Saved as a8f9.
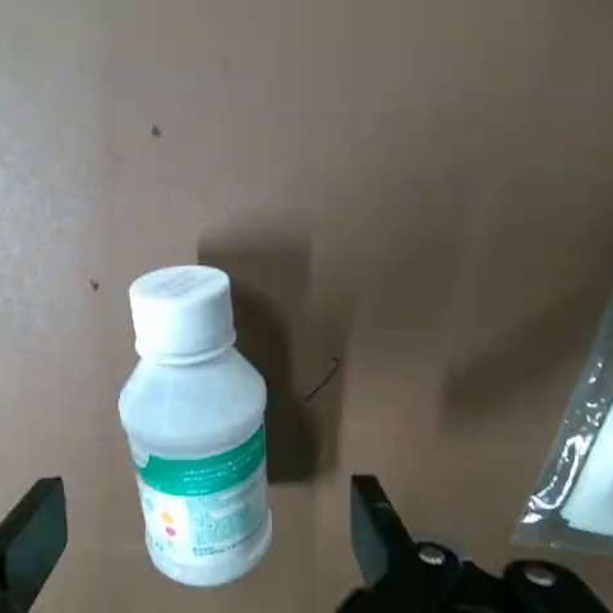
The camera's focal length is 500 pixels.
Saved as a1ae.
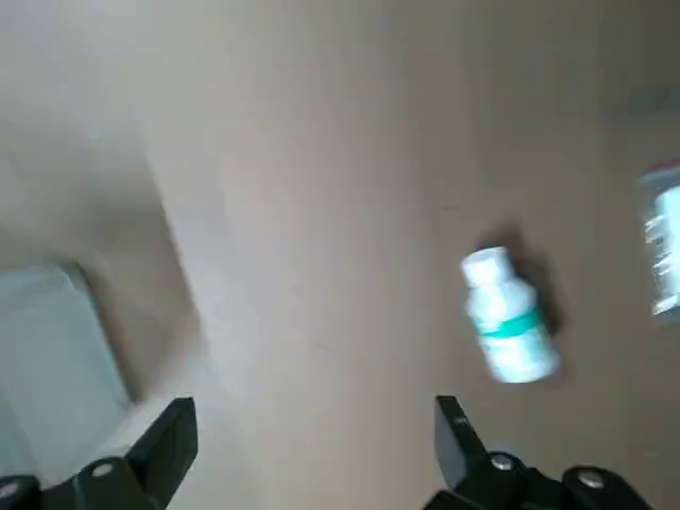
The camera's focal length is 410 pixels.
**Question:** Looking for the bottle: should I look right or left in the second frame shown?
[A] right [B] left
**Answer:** A

